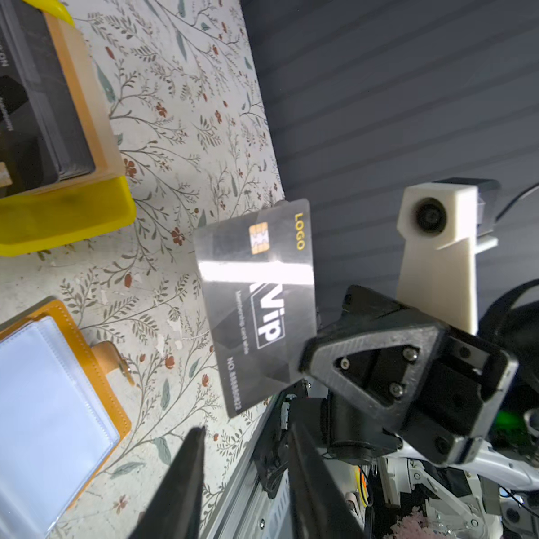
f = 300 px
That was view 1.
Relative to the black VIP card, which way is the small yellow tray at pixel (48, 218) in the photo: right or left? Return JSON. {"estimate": "left"}
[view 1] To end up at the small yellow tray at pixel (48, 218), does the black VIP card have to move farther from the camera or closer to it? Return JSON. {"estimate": "farther"}
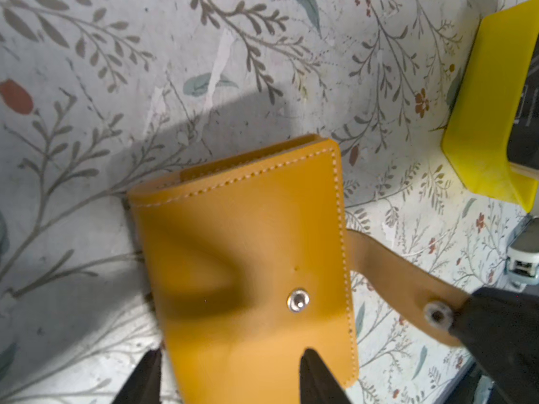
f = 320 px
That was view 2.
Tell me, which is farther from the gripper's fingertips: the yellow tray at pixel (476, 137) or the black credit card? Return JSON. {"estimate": "black credit card"}
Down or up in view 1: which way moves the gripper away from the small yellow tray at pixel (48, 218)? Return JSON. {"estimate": "down"}
